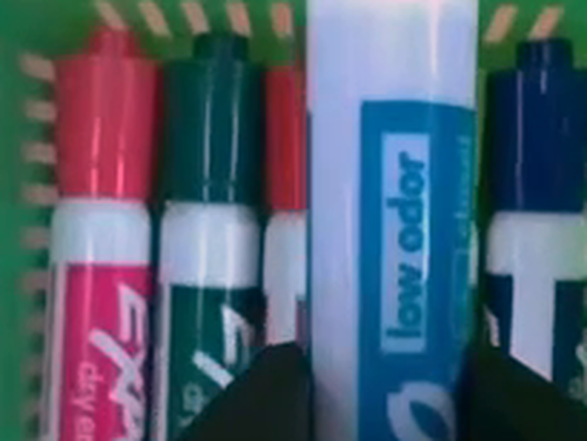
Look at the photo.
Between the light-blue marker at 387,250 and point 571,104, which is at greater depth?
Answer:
Point 571,104
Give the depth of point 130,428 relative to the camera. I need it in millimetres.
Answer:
151 millimetres
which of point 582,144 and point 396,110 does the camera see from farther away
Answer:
Point 582,144
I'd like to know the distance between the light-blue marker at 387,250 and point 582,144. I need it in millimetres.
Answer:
69 millimetres
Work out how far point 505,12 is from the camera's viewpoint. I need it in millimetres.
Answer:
137 millimetres
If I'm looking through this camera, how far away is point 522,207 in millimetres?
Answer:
143 millimetres
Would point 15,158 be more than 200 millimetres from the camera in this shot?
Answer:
No
